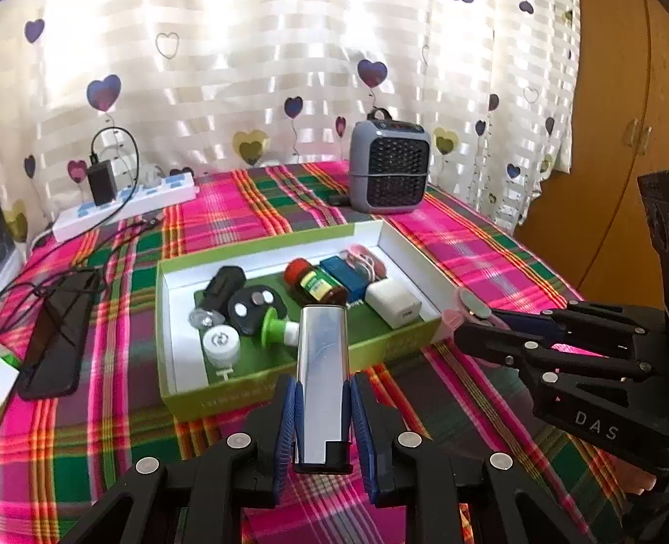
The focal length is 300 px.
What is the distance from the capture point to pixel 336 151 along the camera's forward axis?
0.616m

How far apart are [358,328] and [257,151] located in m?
0.441

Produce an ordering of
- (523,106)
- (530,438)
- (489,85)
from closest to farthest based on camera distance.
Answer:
1. (530,438)
2. (489,85)
3. (523,106)

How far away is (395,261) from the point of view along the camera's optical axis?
324 millimetres

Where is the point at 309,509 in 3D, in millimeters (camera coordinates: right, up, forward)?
(-12, -133, 132)

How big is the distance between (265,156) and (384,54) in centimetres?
33.1

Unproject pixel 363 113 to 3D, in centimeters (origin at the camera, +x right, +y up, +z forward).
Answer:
(6.6, 34.3, 58.9)

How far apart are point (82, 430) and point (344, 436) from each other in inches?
7.73

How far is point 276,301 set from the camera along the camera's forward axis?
9.50 inches

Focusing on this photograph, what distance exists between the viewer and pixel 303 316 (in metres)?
0.137

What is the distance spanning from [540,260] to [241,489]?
472 mm

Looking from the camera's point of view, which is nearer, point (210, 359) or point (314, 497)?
point (314, 497)

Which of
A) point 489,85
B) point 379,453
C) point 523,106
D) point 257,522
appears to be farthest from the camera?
point 523,106

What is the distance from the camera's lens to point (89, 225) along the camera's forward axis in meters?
0.348

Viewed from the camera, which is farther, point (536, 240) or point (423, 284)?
point (536, 240)

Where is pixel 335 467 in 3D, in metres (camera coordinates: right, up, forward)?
(0.001, -0.071, 0.094)

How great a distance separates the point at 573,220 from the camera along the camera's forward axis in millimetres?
777

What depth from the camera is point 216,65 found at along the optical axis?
40.0cm

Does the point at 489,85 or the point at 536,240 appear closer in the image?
the point at 489,85

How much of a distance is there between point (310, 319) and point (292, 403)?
0.045 m

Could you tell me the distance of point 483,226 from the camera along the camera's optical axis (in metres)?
0.442

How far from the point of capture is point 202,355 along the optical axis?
0.208m

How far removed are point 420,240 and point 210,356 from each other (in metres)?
0.283
